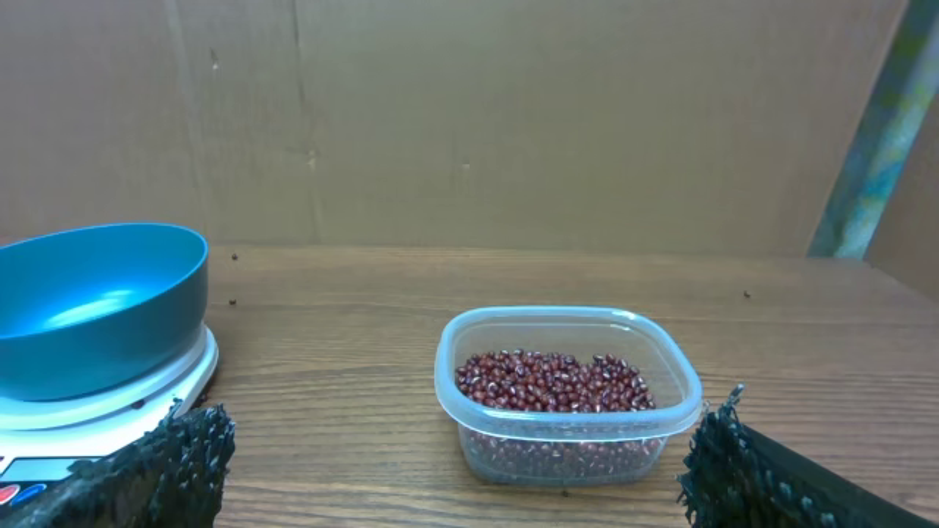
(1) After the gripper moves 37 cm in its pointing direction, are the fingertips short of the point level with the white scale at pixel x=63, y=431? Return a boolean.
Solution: false
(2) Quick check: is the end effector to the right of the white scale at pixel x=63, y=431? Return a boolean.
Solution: true
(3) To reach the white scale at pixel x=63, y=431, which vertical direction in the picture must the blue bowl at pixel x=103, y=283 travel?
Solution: down
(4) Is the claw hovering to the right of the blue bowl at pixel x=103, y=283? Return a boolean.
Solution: true
